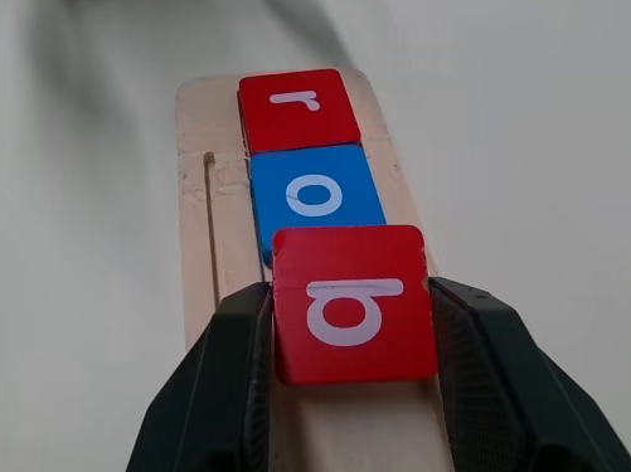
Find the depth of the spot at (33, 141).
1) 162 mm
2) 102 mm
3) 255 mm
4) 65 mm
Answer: 1
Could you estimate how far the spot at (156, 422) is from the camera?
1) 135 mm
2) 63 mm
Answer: 2
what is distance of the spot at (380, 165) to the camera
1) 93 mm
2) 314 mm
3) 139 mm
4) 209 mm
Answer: 3
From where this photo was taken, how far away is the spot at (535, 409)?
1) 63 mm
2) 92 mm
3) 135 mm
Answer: 1
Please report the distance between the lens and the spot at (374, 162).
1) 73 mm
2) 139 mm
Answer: 2
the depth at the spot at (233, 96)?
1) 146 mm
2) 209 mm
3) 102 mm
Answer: 1
